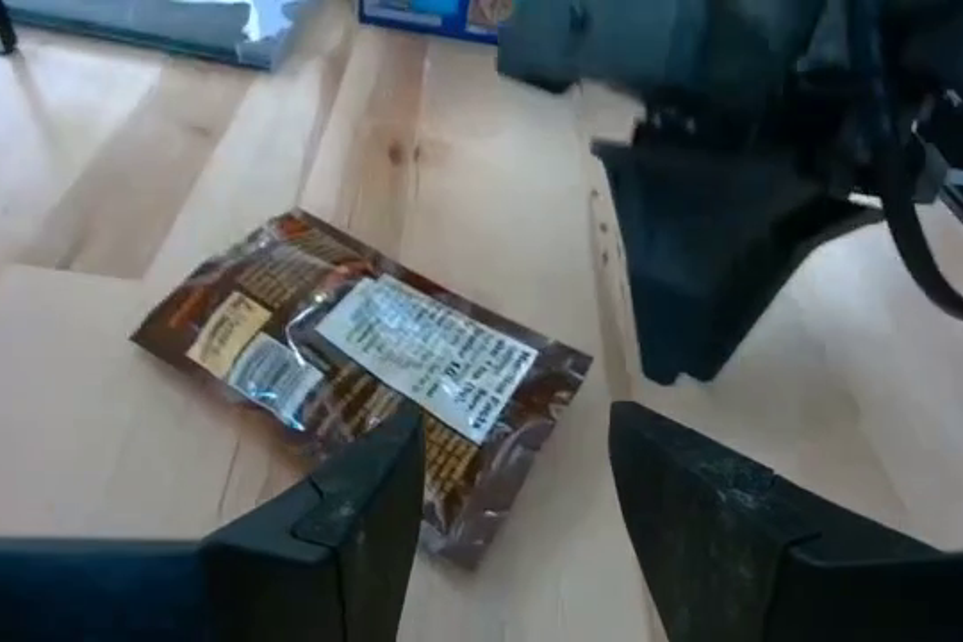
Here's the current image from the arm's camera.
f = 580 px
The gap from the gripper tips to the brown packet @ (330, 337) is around 9.1 centimeters.
